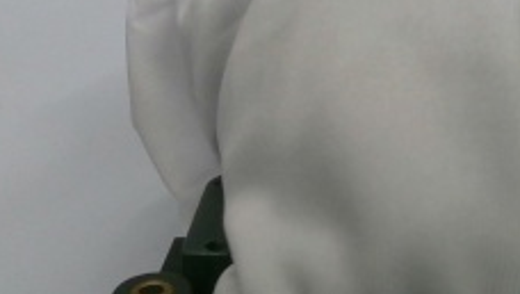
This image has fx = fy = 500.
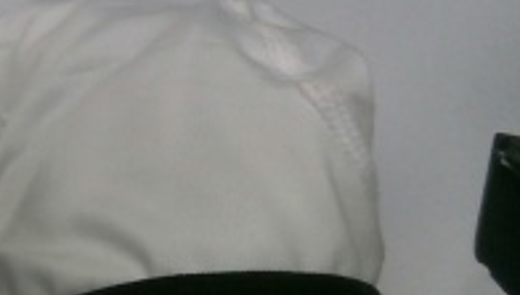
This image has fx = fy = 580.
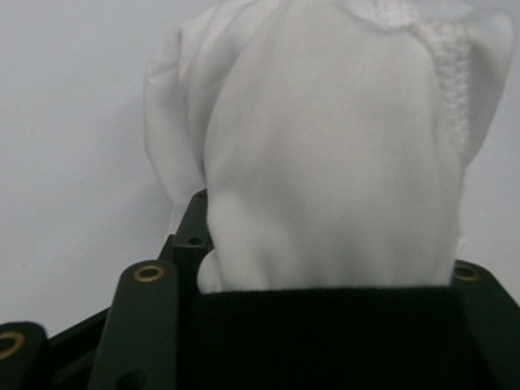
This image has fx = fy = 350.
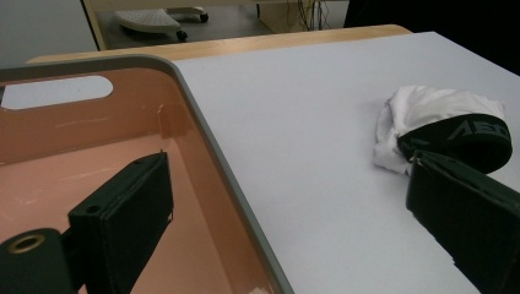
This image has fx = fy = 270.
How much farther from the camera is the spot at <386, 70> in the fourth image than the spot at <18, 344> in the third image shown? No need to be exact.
40 cm
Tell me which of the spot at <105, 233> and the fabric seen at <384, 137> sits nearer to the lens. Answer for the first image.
the fabric seen at <384, 137>
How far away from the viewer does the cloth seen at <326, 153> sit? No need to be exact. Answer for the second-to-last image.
7 cm
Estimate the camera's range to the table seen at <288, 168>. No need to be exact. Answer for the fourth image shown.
28 cm
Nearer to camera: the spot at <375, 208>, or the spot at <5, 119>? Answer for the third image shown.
the spot at <375, 208>
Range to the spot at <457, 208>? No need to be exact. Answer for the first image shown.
6 cm
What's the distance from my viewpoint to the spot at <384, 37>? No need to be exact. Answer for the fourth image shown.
56 cm
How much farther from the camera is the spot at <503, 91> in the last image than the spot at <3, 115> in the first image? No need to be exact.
25 cm
